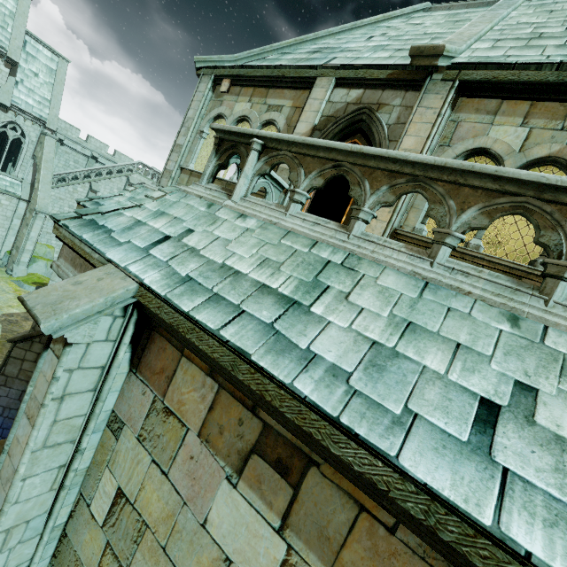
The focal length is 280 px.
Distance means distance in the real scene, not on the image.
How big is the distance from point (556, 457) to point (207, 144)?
9.97 metres

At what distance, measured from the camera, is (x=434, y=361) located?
7.52ft

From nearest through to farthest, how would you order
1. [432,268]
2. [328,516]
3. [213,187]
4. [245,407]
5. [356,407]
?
[356,407]
[328,516]
[245,407]
[432,268]
[213,187]

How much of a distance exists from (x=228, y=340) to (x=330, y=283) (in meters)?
1.21

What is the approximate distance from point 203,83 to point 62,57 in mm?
27448

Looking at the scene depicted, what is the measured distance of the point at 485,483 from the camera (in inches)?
66.4

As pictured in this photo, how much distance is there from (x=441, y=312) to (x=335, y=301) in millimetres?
965

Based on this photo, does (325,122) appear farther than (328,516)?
Yes

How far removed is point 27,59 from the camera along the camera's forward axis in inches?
917

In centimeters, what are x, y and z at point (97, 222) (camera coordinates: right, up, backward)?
(-296, 97, -452)

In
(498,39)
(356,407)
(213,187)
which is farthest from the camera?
(498,39)

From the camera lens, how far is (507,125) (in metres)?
4.93

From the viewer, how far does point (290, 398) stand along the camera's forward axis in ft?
7.39

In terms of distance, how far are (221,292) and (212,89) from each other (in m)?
8.56

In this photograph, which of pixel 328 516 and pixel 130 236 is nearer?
pixel 328 516

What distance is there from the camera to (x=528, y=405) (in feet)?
6.57

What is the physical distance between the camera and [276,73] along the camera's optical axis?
7441 millimetres

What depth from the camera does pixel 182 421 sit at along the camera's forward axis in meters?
3.18

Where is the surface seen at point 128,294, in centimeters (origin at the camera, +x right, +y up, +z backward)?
(-181, -13, -332)

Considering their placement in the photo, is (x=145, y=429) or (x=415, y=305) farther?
(x=145, y=429)

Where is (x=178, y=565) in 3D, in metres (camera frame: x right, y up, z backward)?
(-1.08, -2.90, -2.91)

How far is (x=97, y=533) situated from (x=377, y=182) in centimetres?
561

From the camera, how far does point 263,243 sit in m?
3.65
